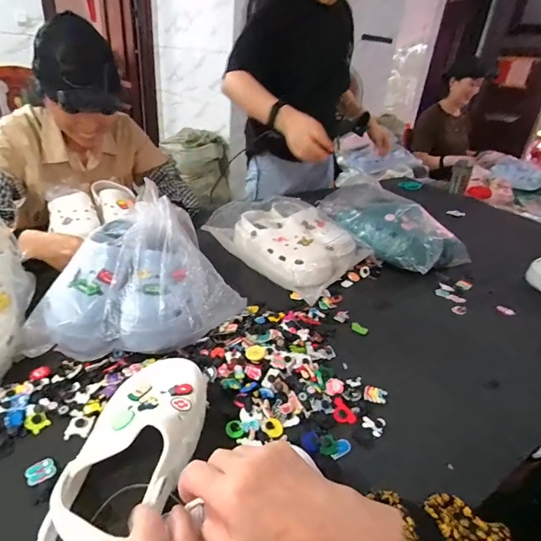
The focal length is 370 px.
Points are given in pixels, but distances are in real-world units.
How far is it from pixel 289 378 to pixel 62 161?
753mm

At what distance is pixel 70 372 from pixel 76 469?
227mm

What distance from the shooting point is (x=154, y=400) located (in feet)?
1.320

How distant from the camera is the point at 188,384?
1.417 feet

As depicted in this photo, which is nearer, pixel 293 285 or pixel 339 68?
pixel 293 285

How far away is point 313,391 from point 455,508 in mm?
232

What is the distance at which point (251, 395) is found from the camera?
1.726ft

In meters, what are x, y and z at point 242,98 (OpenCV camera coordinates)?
(-0.075, -0.456, 0.980)

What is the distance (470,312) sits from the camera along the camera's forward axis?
2.632ft

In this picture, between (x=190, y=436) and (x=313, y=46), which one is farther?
(x=313, y=46)

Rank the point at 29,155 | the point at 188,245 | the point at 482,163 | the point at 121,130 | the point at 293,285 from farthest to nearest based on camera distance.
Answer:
the point at 482,163 > the point at 121,130 > the point at 29,155 > the point at 293,285 > the point at 188,245

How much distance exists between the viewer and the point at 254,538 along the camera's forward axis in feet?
0.793

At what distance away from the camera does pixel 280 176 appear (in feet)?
4.572

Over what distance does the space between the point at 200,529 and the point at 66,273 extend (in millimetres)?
428

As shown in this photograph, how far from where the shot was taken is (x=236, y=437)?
1.556 feet

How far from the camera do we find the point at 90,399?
0.496 m

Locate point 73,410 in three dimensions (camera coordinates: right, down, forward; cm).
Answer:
(-25.6, 18.2, 47.9)

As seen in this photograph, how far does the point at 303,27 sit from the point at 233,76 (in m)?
0.489

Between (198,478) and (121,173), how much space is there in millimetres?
938

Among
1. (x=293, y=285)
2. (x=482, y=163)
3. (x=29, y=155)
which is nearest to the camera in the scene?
(x=293, y=285)

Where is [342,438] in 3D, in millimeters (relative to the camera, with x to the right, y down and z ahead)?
(92, 217, 485)

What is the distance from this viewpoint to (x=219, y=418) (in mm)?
498

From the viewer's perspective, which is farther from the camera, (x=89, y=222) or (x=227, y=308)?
(x=89, y=222)
